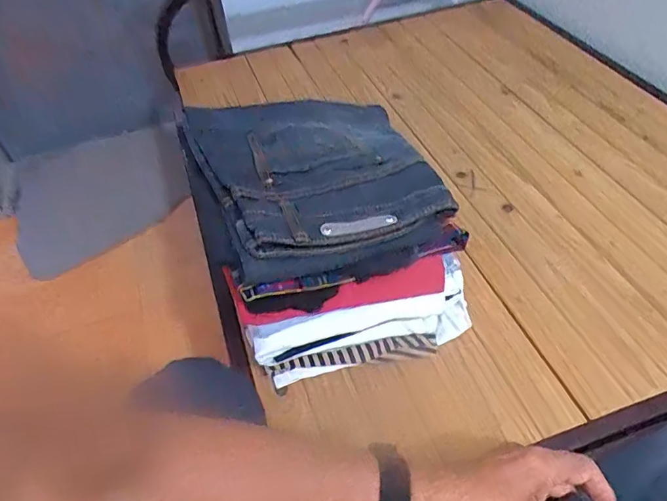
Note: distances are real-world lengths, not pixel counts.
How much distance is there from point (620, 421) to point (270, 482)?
0.355 m

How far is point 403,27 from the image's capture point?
1177 millimetres

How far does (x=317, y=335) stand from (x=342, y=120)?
0.275 metres

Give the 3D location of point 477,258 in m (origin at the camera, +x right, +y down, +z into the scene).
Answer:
(0.173, 0.010, 0.604)

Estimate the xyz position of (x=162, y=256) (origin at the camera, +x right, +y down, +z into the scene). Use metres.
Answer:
(-0.372, 0.012, 1.093)

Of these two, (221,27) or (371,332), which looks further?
(221,27)

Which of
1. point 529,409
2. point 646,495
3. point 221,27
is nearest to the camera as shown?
point 646,495

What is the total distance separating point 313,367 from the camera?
0.527 metres

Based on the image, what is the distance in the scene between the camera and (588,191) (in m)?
0.700

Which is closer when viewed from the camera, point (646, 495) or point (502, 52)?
point (646, 495)

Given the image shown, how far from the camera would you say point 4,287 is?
1.119 metres

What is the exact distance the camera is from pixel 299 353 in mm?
493

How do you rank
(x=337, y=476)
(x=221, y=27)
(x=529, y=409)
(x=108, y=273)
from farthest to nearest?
(x=221, y=27) > (x=108, y=273) > (x=529, y=409) > (x=337, y=476)

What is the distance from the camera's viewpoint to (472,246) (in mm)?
612

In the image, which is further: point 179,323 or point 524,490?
point 179,323

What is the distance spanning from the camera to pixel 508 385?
52.8 cm

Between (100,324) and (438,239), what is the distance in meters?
0.908

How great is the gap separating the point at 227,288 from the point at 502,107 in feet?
2.091

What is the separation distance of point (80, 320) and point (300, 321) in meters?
0.840

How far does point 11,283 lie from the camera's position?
1118mm

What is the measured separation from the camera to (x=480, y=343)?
55.1 cm

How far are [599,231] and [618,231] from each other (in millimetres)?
24

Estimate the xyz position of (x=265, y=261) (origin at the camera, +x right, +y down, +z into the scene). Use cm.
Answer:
(-5.8, 1.0, 42.5)
